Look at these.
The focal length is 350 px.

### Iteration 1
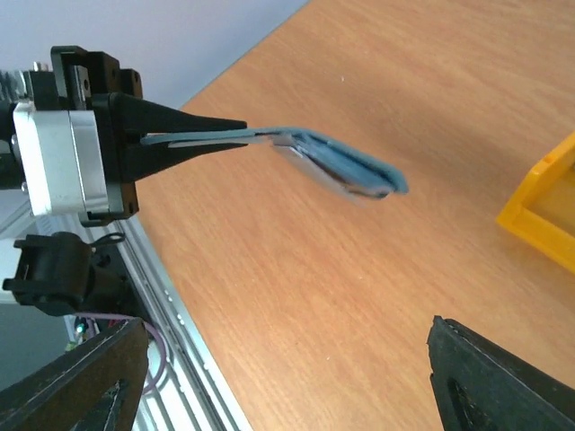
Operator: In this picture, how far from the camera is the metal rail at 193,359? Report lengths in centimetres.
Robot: about 43.9 centimeters

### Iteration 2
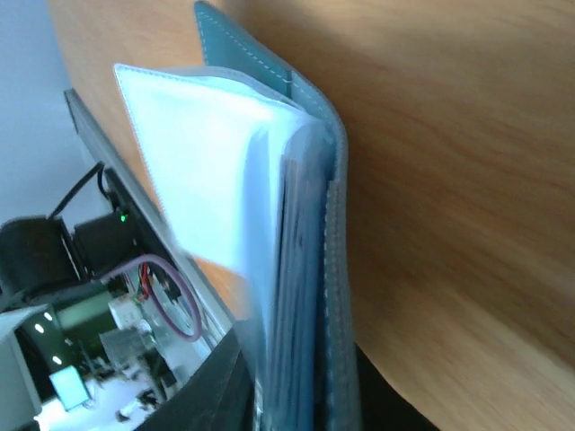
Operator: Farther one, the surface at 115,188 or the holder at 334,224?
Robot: the surface at 115,188
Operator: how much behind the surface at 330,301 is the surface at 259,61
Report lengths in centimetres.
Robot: about 3.5 centimeters
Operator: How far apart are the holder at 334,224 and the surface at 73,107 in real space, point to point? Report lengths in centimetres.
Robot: about 58.6 centimeters

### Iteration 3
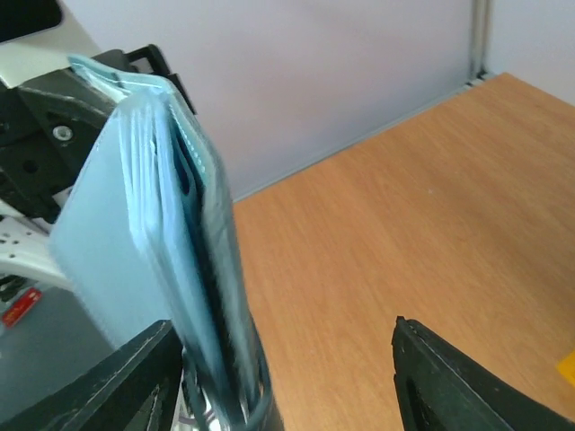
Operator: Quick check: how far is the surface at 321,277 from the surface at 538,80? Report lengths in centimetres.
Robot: about 57.0 centimeters
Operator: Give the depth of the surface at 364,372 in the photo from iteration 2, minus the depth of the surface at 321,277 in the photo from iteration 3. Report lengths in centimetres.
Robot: -51.5 centimeters
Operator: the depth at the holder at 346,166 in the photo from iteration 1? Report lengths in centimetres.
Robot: about 19.9 centimeters
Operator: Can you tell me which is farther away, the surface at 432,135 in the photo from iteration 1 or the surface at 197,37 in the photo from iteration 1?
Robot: the surface at 197,37 in the photo from iteration 1
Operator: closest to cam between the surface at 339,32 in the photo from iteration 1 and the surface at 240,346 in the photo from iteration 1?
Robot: the surface at 240,346 in the photo from iteration 1
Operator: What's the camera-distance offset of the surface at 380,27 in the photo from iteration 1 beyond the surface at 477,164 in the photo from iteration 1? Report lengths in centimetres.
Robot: about 14.6 centimeters
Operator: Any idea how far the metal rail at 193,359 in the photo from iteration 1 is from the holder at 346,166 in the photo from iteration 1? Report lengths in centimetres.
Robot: about 35.1 centimeters
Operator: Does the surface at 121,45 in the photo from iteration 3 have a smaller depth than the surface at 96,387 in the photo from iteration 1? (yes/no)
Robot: no
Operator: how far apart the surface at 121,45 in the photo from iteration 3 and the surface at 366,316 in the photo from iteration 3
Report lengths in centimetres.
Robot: about 57.2 centimeters
